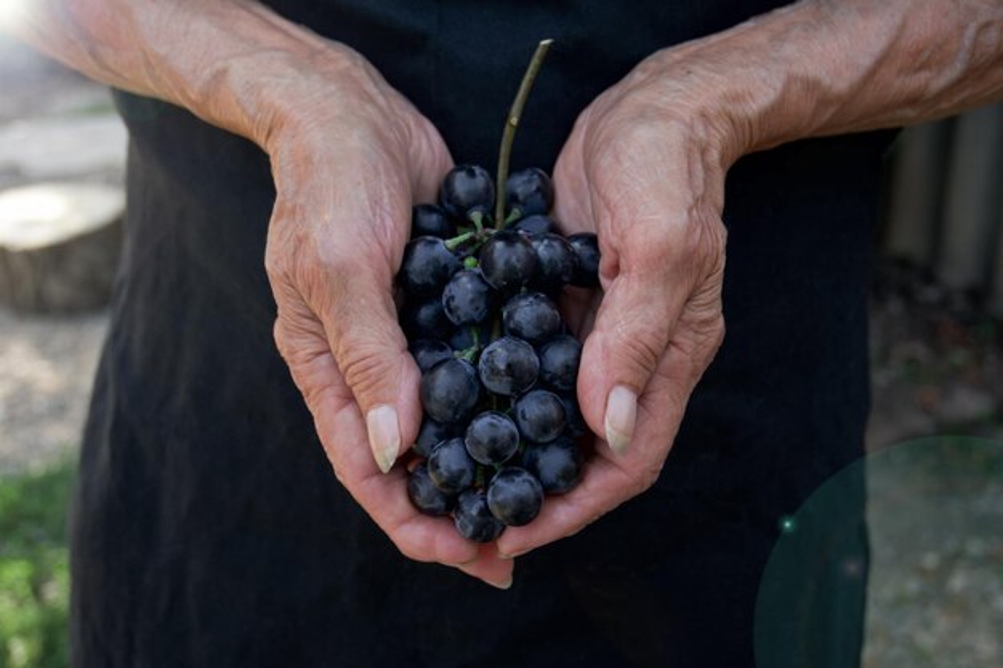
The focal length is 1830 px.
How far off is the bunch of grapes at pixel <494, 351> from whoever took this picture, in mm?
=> 580 millimetres.
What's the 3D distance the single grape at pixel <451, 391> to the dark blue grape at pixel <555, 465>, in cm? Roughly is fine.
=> 4 centimetres.
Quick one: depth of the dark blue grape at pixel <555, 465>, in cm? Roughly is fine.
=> 59 centimetres.
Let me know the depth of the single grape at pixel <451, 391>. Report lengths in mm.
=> 579 millimetres.
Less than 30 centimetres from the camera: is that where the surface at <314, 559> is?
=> No.
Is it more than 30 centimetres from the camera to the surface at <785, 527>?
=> Yes.
